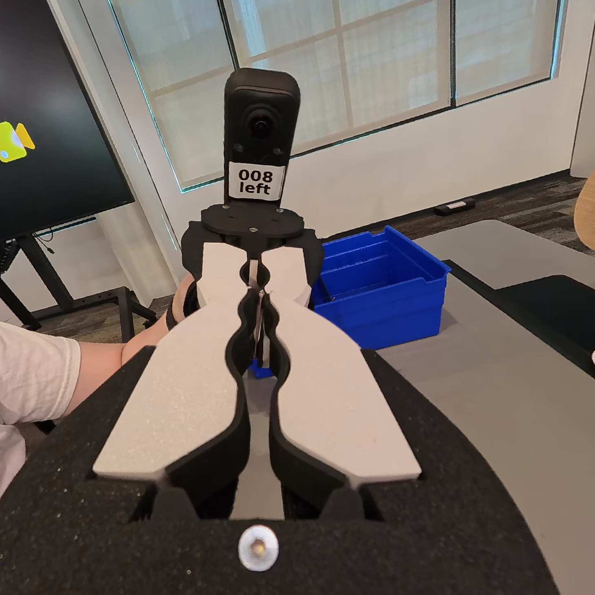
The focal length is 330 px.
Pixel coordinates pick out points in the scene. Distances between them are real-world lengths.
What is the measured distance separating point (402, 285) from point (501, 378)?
0.484ft

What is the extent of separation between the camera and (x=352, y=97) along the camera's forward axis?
2705 mm

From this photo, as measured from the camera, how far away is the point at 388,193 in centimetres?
297.5

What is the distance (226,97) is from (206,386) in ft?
0.59

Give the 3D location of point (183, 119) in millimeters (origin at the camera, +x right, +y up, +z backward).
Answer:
(-906, 1371, -2573)

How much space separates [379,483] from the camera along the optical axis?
0.202 ft

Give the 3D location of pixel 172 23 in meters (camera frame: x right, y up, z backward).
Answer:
(-0.890, 1.885, -2.333)

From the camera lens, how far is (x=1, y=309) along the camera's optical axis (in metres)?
0.65

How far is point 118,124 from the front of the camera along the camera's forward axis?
7.464 ft

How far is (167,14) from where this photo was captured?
2311mm

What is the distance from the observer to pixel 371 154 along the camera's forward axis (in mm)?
2827

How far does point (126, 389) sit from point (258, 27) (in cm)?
304.3

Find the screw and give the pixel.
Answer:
(258, 322)

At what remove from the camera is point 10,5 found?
116.3 centimetres

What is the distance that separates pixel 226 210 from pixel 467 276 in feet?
1.61
